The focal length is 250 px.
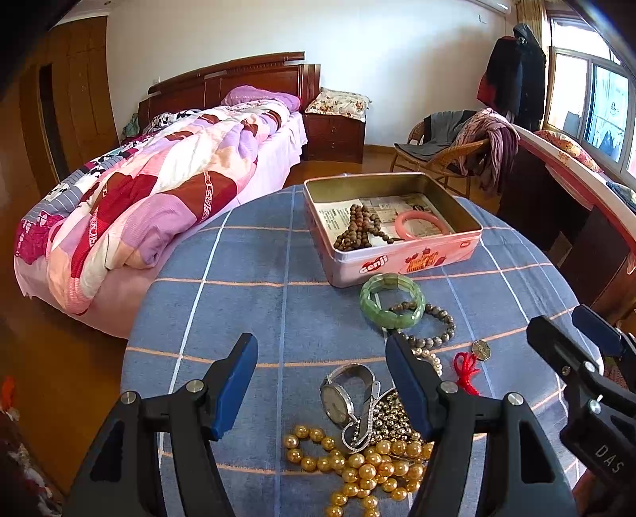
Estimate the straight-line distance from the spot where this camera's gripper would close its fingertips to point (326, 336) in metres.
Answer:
0.081

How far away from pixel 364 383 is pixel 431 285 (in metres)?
0.136

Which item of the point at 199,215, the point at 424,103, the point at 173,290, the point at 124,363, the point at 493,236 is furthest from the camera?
the point at 424,103

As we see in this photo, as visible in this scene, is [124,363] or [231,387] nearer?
[231,387]

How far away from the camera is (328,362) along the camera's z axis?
19.2 centimetres

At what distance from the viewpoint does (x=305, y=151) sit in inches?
78.81

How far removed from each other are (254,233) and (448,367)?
263 mm

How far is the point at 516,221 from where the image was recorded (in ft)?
3.925

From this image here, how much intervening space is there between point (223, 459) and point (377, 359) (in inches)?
5.77

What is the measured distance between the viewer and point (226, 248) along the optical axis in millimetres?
278

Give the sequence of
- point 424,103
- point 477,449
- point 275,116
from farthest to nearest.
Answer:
point 424,103 → point 275,116 → point 477,449

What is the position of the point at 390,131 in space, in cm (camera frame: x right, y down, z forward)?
(70.0, -143.2, 209.3)

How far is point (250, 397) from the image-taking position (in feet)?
0.546

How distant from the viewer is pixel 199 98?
1.725 meters

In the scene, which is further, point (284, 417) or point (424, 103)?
point (424, 103)

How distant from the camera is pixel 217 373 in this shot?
3.15 inches

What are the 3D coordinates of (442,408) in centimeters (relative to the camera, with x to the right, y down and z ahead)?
(4.0, 4.4, 6.4)

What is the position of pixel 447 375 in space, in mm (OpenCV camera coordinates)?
(109, 87, 177)

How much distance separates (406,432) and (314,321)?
126 millimetres

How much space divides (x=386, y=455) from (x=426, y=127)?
1.633 meters

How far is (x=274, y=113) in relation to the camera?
1.287 metres

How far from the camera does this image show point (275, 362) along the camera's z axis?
0.625 ft

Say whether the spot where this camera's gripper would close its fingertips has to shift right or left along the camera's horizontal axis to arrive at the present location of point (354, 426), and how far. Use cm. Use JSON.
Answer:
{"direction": "right", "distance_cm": 2.2}

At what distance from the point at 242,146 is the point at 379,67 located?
6.108ft

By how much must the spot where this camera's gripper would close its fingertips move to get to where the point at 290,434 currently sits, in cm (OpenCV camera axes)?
(-2.2, 8.1, 1.8)

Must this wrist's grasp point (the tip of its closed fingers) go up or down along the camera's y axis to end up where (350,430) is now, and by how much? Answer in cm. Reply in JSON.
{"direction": "down", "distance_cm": 6.6}

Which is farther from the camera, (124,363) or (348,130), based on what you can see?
(348,130)
